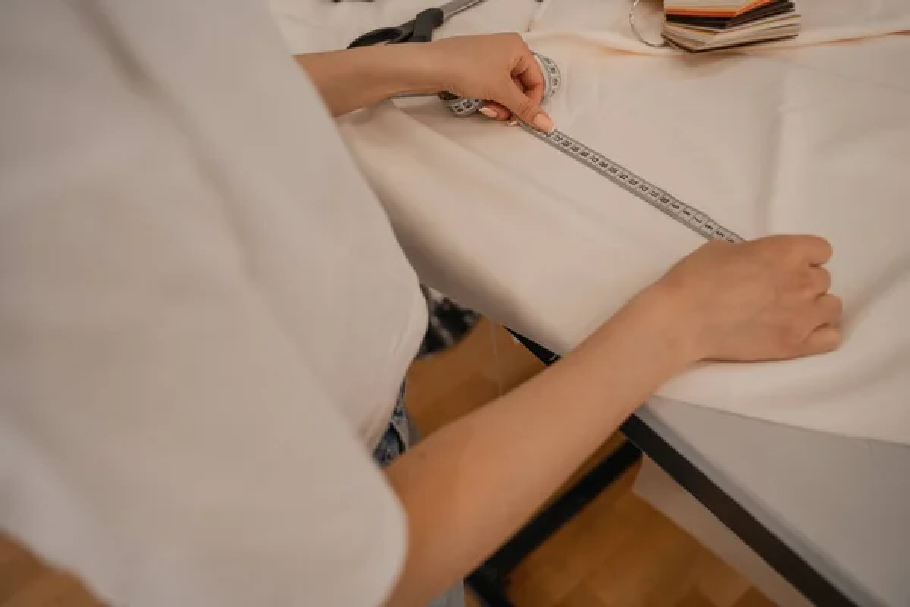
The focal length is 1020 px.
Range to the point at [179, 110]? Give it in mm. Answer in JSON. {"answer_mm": 437}
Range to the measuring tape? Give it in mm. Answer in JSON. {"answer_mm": 690}
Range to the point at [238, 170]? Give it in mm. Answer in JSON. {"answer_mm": 452}
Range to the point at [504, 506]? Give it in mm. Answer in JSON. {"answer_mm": 510}
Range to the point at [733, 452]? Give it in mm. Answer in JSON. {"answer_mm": 551}
